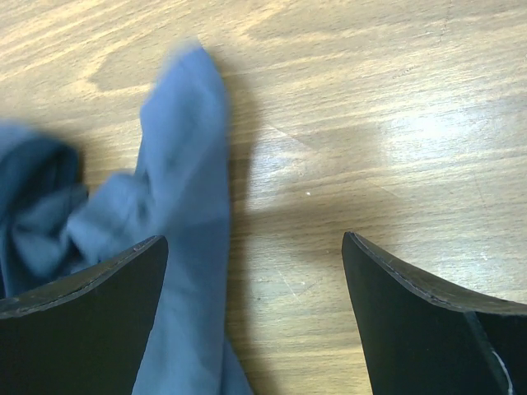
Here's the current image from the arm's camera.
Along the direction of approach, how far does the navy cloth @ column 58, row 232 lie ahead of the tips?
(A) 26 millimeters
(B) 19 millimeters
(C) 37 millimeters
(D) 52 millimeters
C
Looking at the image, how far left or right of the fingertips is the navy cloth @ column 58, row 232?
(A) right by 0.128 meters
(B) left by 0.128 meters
B
